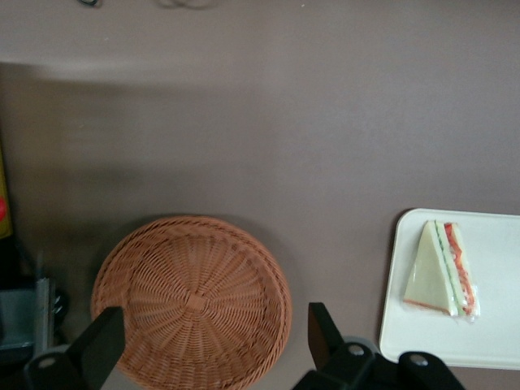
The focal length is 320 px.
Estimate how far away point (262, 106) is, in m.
0.468
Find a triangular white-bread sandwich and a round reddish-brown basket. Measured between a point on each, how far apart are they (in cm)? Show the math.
Triangular white-bread sandwich: at (439, 284), depth ~ 47.5 cm
Round reddish-brown basket: at (201, 292), depth ~ 49.7 cm
Difference in the image plane ~ 36.6 cm
Depth difference = 49.7 - 47.5 = 2.2 cm
Distance = sqrt(difference in the image plane**2 + depth difference**2) = sqrt(36.6**2 + 2.2**2) = 36.7 cm
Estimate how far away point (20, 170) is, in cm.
47.4
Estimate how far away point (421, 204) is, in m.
0.499
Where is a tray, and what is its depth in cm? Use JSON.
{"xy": [486, 343], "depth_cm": 53.7}
